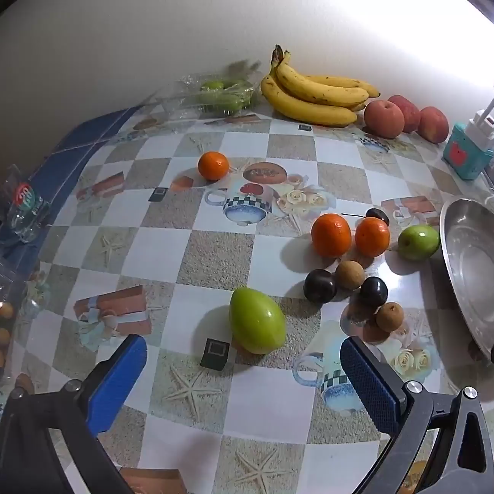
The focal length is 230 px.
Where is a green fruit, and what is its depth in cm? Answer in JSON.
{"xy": [257, 321], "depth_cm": 15.6}
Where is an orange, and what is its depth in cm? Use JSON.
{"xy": [331, 234], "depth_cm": 18.5}
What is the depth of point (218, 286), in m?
0.208
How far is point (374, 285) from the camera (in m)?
0.174
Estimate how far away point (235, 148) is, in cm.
29.6
